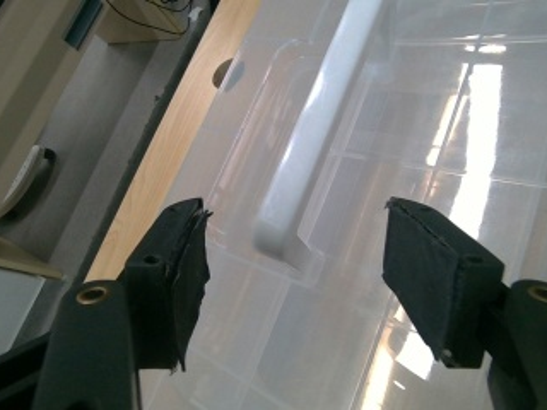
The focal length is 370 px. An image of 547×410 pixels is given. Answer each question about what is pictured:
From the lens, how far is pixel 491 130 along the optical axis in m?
0.322

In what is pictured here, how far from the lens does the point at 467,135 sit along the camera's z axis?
0.329 meters

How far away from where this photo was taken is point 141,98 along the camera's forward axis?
162.2 centimetres

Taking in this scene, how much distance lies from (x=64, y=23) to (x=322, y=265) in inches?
54.17

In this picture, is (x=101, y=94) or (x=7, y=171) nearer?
(x=7, y=171)

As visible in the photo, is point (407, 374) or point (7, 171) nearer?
point (407, 374)

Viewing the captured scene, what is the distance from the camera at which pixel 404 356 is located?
28.8cm

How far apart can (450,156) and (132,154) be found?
1406 millimetres

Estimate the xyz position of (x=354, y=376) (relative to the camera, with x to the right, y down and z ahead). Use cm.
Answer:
(6.5, 13.8, 29.9)

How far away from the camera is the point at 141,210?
478mm

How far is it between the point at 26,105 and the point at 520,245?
1411 millimetres

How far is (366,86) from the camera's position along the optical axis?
396 mm

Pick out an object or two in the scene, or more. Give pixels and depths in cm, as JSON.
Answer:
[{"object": "white carry handle", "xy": [313, 128], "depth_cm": 13.3}]

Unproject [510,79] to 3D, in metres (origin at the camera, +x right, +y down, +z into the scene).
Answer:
(0.207, -0.110, 0.331)

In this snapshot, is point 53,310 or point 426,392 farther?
point 53,310

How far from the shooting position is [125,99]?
1.672m

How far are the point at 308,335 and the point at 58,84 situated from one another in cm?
134.8

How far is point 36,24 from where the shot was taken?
118.2cm
